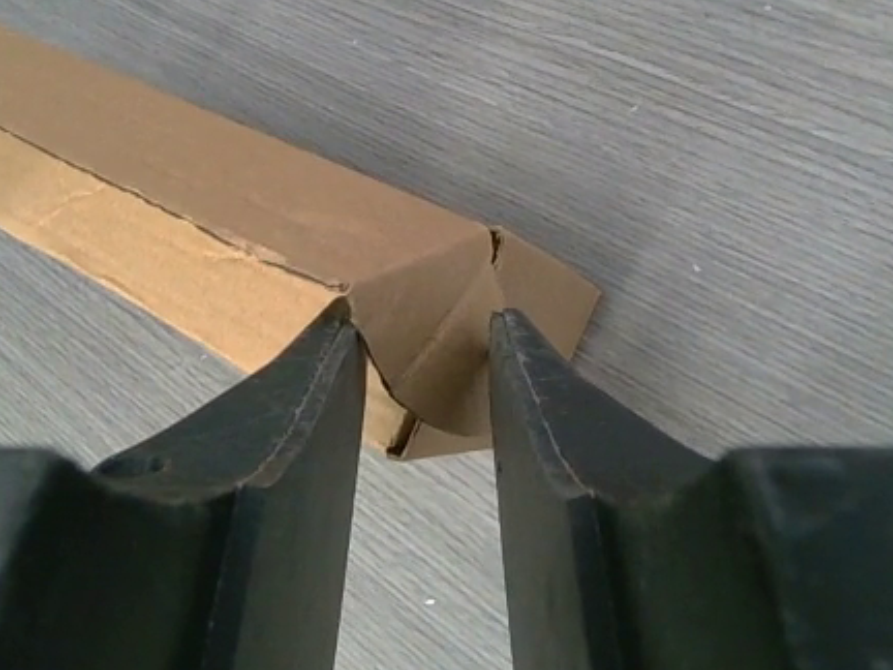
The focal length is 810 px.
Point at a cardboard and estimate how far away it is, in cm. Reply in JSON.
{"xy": [226, 230], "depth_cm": 14.8}
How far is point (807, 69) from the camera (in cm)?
23.5
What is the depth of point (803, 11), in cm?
23.9
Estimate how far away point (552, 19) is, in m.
0.269
